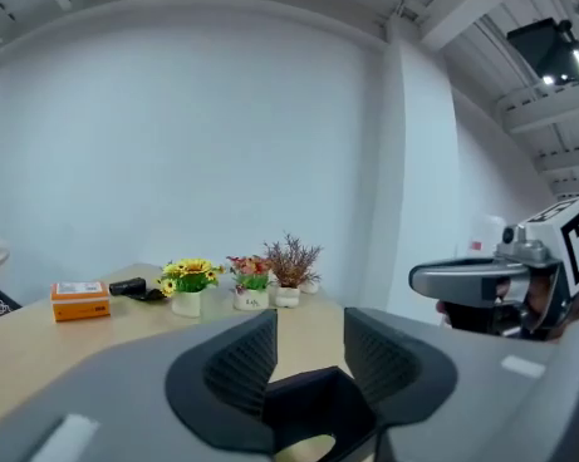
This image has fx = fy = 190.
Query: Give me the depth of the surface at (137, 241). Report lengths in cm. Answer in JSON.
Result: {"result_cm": 93.2}
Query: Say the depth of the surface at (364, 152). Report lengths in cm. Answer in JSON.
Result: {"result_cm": 111.9}
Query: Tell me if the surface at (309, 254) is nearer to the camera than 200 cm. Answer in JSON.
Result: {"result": true}
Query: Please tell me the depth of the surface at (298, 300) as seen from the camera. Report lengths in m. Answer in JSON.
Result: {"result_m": 0.728}
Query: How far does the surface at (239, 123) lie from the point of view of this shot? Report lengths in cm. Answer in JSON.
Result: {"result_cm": 98.4}
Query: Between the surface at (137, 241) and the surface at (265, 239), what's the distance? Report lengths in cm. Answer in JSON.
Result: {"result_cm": 73.0}
